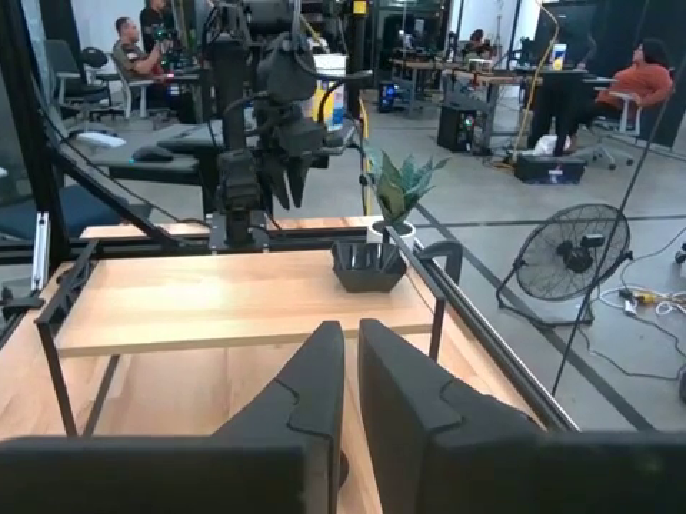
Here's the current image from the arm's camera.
the spot at pixel (426, 229) depth estimate: 3.15 meters.
sensor-to-spot at pixel (0, 34) distance: 0.68 meters.
measured distance the spot at pixel (426, 229) to the spot at pixel (529, 166): 1.59 meters.
the spot at pixel (529, 166) or the spot at pixel (483, 236) farther away: The spot at pixel (529, 166).
the spot at pixel (492, 114) depth: 4.71 meters.
distance from camera to the spot at pixel (476, 256): 2.83 meters.
